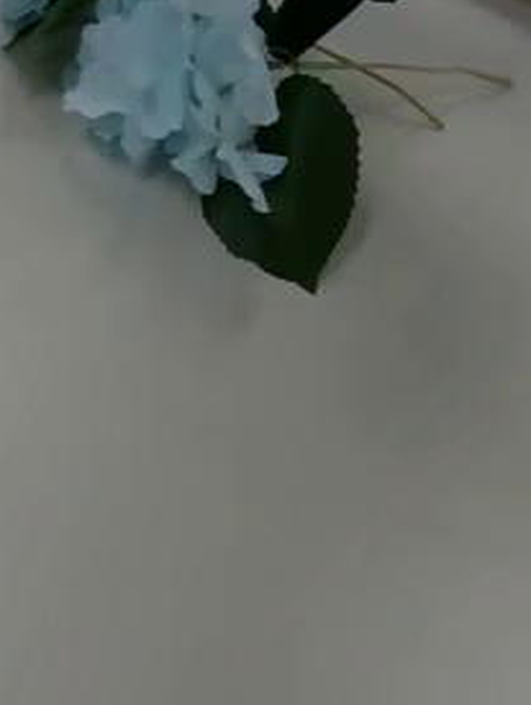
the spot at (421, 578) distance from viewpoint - 43 centimetres.
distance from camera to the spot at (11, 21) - 56 centimetres.
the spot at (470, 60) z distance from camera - 70 centimetres.
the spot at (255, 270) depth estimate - 52 centimetres.
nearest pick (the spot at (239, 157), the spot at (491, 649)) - The spot at (491, 649).
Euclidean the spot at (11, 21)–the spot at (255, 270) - 19 centimetres.
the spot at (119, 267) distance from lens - 49 centimetres.
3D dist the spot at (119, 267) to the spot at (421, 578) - 20 centimetres.
